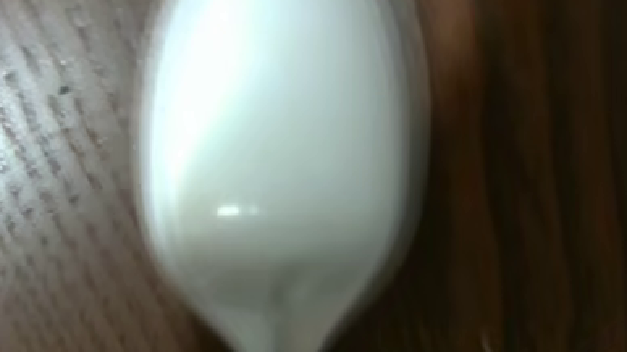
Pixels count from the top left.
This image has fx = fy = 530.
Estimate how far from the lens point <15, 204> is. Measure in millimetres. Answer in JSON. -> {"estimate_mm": 78}
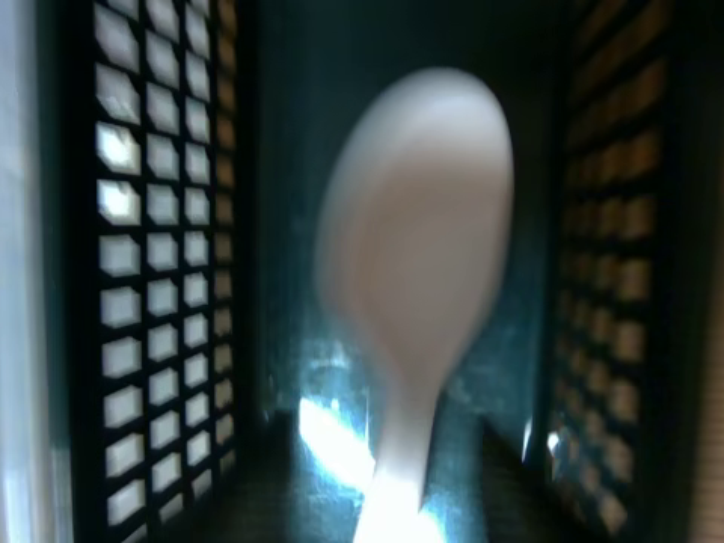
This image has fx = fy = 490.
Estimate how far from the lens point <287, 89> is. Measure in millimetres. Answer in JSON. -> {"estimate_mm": 165}
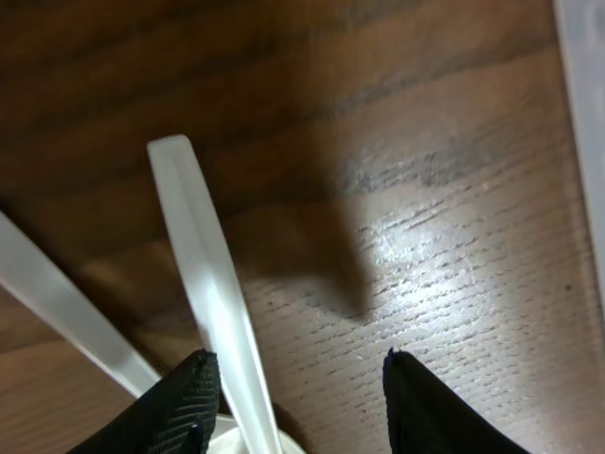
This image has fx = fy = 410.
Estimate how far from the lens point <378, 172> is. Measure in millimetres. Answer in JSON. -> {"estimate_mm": 89}
